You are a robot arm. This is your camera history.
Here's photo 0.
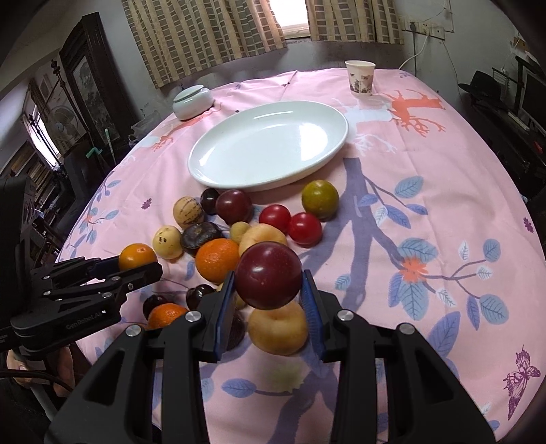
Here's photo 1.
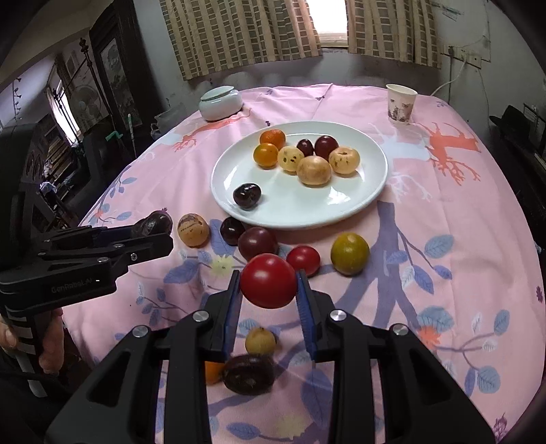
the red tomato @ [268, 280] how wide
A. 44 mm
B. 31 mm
B. 31 mm
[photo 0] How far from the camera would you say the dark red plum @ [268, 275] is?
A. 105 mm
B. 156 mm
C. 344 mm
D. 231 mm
A. 105 mm
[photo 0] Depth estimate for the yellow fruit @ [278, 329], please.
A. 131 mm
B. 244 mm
A. 131 mm
